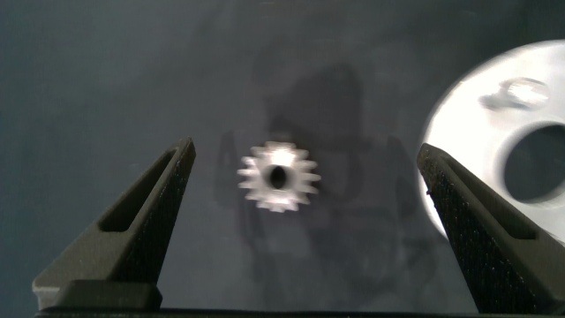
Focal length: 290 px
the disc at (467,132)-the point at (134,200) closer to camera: the point at (134,200)
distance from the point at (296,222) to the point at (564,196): 0.166m
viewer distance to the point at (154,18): 0.173m
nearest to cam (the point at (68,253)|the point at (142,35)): the point at (68,253)
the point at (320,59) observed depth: 0.171m
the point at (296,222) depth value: 0.195m
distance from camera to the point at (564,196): 0.174m
